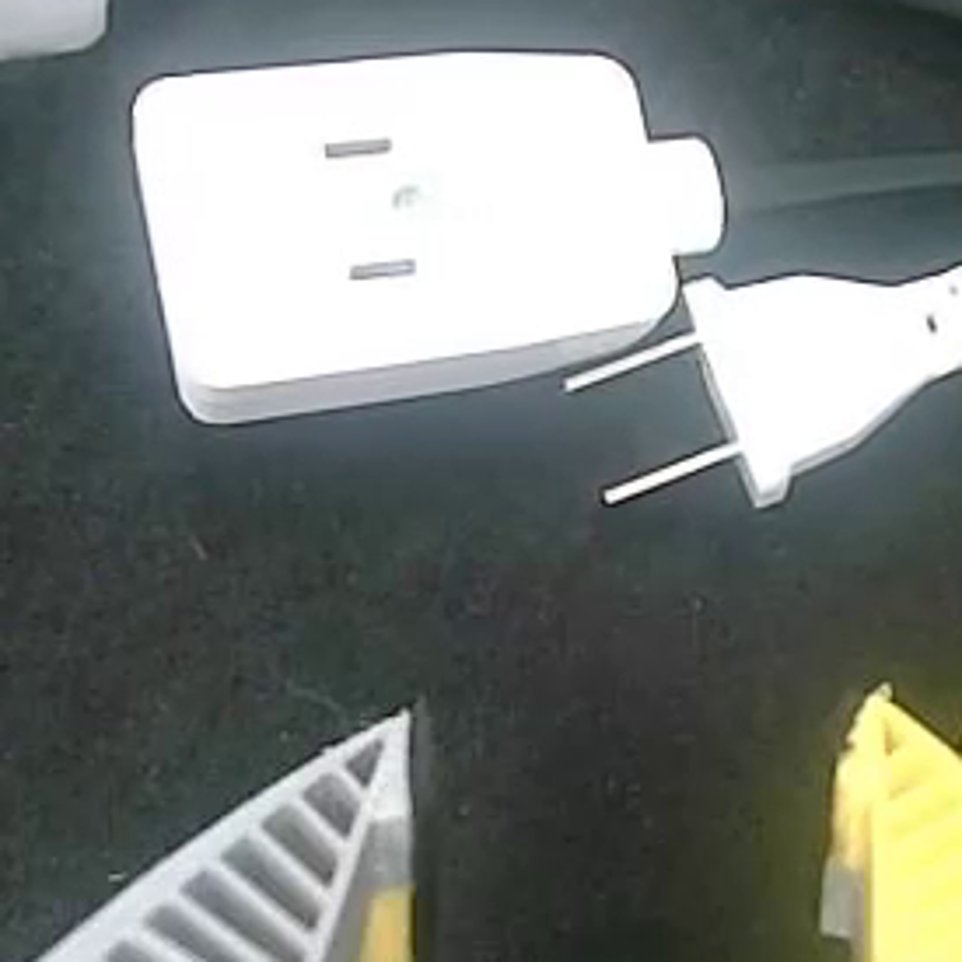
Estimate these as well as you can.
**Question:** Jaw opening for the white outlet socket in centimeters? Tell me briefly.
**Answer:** Around 3.2 cm, I'd say.

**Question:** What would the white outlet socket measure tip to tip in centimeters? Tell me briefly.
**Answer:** Maybe 5.6 cm.

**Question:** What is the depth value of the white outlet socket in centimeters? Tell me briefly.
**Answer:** Maybe 15.0 cm.

